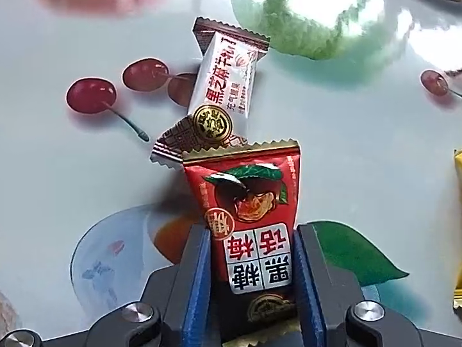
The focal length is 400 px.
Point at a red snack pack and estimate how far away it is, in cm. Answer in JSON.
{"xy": [245, 188], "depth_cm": 12.3}
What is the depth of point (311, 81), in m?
0.181
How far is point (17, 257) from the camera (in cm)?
11.5
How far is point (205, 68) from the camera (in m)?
0.149
